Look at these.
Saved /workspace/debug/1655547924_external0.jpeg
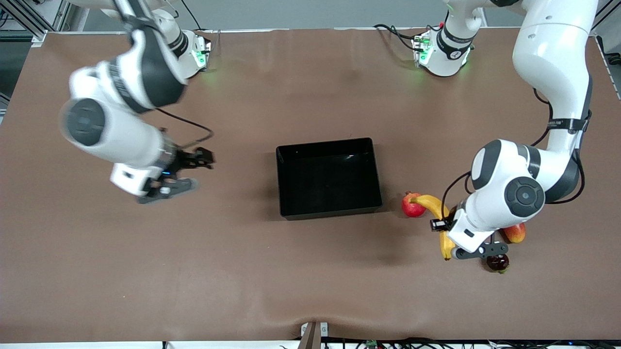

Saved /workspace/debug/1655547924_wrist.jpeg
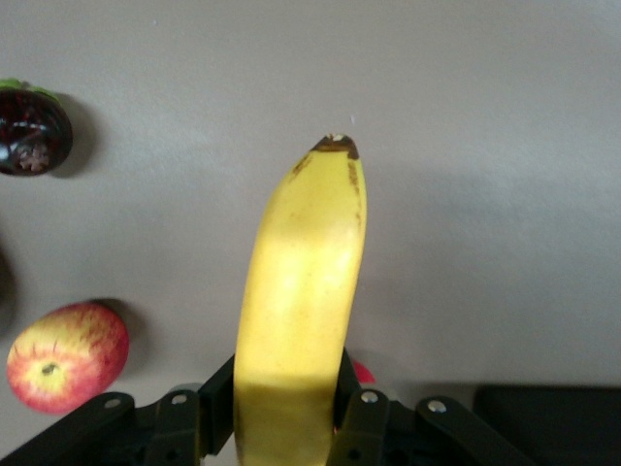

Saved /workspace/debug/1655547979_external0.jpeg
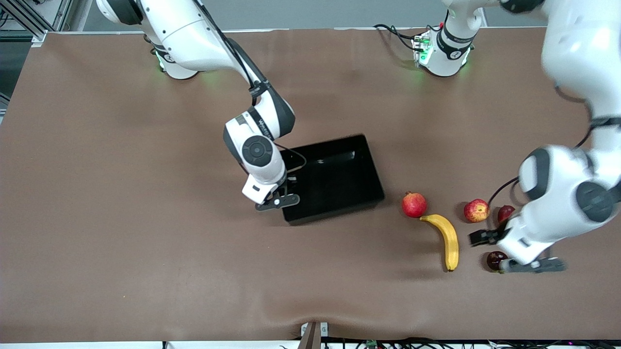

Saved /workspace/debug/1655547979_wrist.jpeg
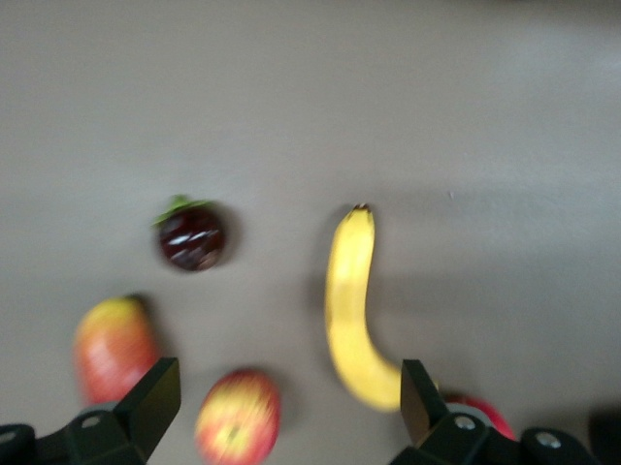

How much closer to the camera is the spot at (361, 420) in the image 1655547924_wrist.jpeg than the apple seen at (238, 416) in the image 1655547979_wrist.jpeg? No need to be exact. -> 202 mm
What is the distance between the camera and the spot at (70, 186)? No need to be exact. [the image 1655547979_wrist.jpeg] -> 349 mm
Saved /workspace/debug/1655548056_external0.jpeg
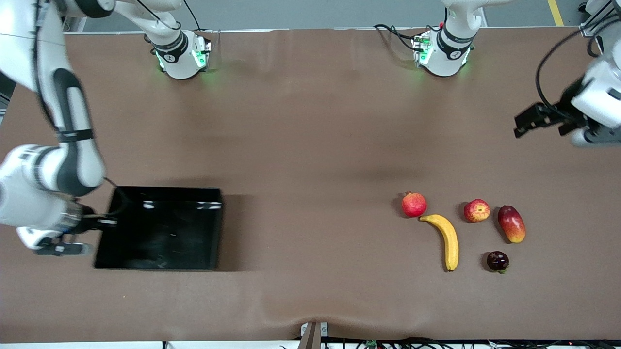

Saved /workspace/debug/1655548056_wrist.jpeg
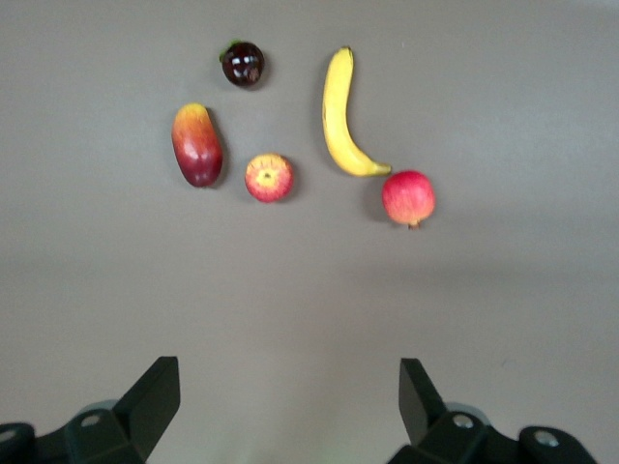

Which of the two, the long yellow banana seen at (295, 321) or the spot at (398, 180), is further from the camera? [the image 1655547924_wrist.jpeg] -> The spot at (398, 180)
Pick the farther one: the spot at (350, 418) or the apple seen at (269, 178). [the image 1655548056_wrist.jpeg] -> The spot at (350, 418)
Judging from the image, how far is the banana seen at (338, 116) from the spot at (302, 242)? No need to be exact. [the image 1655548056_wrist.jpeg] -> 202 mm
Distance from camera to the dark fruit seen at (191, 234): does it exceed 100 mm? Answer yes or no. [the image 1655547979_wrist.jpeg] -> Yes
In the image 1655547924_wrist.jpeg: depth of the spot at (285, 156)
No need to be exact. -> 290 mm
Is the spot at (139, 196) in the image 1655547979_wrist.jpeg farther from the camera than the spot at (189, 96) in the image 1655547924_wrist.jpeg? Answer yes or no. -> Yes
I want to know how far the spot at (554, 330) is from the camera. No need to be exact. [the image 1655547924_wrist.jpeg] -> 319 mm
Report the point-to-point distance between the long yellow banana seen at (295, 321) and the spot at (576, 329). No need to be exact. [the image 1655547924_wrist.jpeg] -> 309 mm
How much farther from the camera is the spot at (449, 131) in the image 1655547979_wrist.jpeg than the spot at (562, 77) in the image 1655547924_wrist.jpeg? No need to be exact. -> 58 mm
